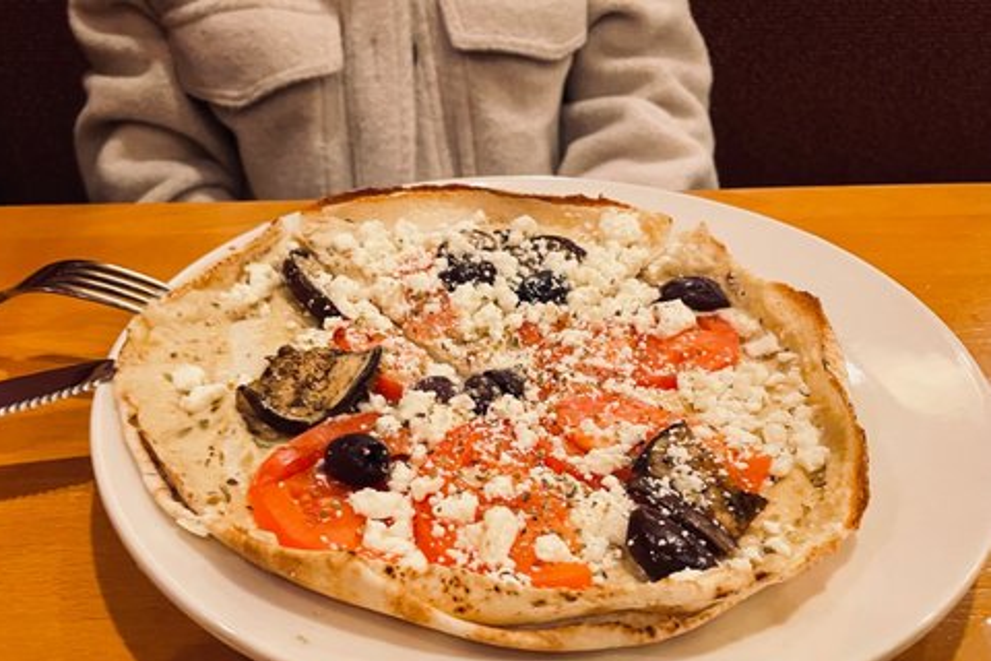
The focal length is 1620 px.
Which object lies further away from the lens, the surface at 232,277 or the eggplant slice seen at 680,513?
Depth comparison of the surface at 232,277 and the eggplant slice seen at 680,513: the farther is the surface at 232,277.
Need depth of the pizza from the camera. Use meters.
Relative to the camera, the pizza sits at a depth of 0.549 m.
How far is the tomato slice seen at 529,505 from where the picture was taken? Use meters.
The tomato slice seen at 529,505 is at a depth of 0.509 m.
